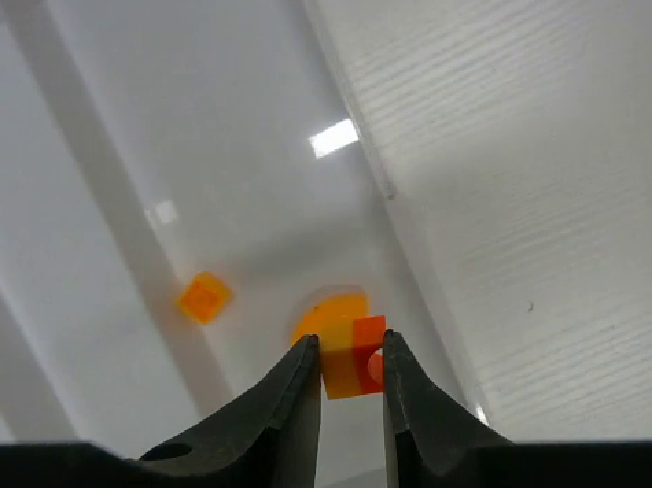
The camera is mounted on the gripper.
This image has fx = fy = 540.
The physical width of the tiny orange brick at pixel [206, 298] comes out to 2.0 centimeters.
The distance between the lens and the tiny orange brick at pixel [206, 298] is 23.1 centimeters.
